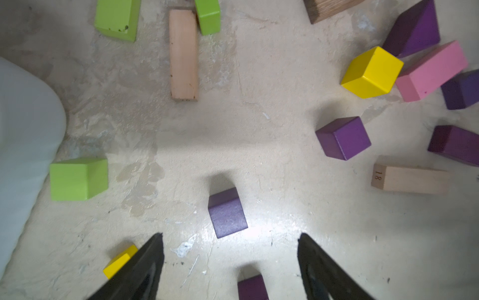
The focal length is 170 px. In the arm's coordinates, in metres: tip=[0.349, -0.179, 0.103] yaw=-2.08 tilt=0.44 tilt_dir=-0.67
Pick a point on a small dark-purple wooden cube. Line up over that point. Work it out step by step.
Small dark-purple wooden cube: at (227, 212)
Spot straight below the gripper: (227, 202)
Error right in the picture ~ 0.000 m
Error up in the picture ~ -0.008 m
Picture right, in the arm's axes = (cos(yaw), sin(yaw)) = (cos(-2.08), sin(-2.08)) = (-0.487, -0.873)
Picture up, in the arm's axes = (-sin(yaw), cos(yaw)) = (0.873, -0.487)
Move = error right * picture right + error up * picture up = 0.000 * (-0.487, -0.873) + (-0.008) * (0.873, -0.487) = (-0.007, 0.004) m
Goal = tip + move = (0.349, -0.179) + (-0.007, 0.004) = (0.342, -0.175) m
Length of the move = sqrt((-0.007)**2 + 0.004**2) = 0.008 m
Lined up to begin with (within 0.02 m)? 0.008 < 0.02, so yes
